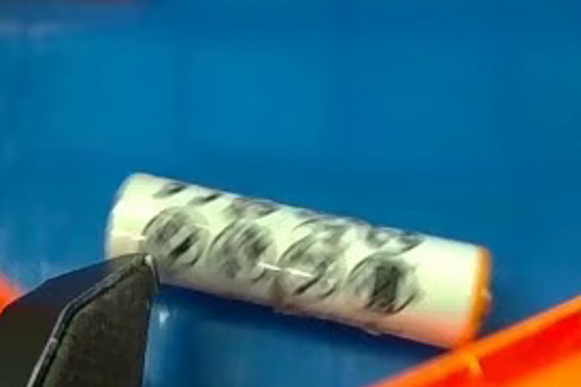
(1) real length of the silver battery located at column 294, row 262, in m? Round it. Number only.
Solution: 0.05
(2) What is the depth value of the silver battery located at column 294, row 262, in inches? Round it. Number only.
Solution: 4
